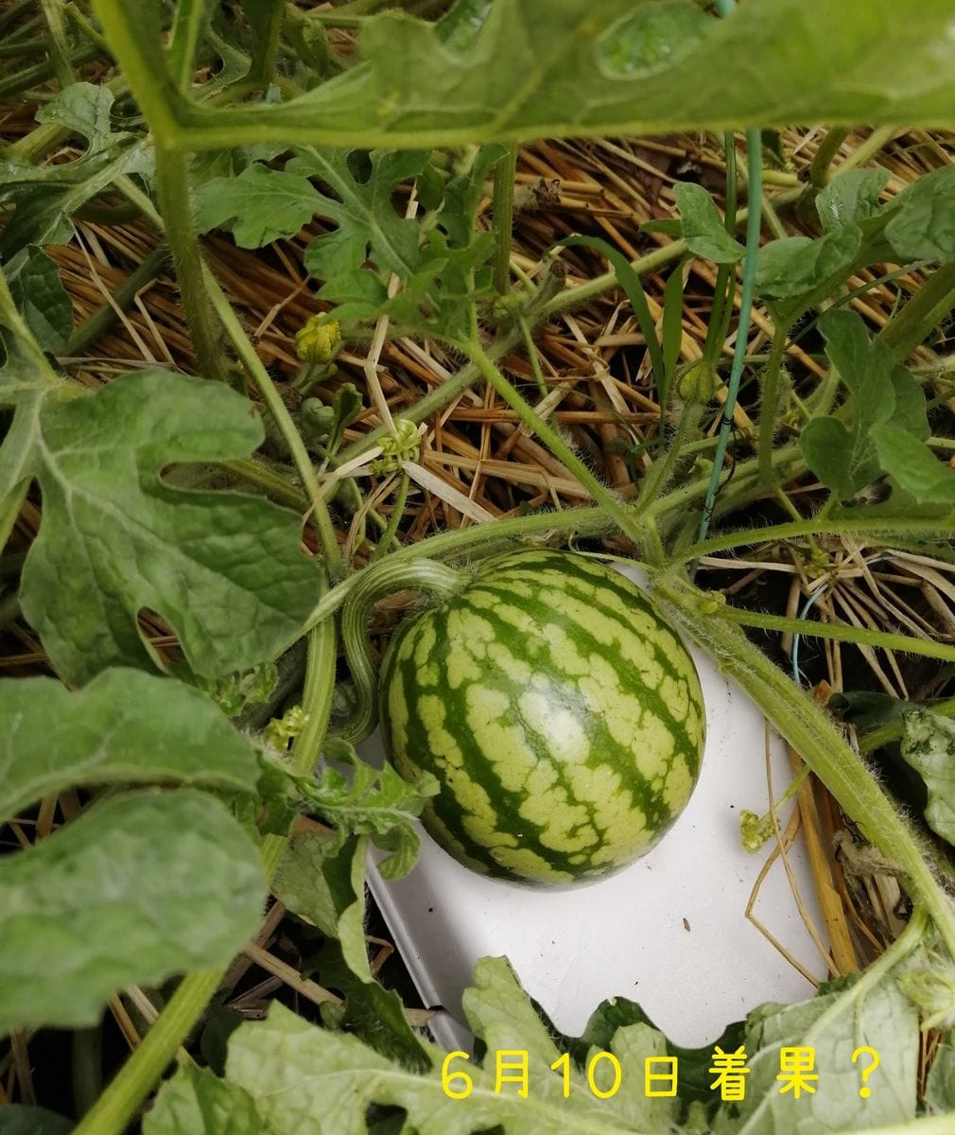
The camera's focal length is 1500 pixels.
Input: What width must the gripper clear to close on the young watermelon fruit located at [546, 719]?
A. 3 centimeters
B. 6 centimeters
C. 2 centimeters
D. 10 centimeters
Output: D. 10 centimeters
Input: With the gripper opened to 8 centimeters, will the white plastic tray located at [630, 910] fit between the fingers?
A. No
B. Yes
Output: A. No
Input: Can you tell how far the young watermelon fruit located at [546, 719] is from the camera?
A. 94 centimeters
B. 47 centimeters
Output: B. 47 centimeters
